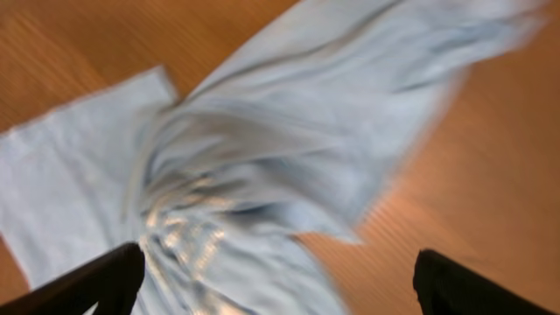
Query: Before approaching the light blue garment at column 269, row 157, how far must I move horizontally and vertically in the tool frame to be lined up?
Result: 10 millimeters left, 46 millimeters down
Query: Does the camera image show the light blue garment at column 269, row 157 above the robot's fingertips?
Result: yes
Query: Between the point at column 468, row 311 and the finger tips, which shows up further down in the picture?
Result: the point at column 468, row 311
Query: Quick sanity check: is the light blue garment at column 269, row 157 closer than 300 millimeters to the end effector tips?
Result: yes
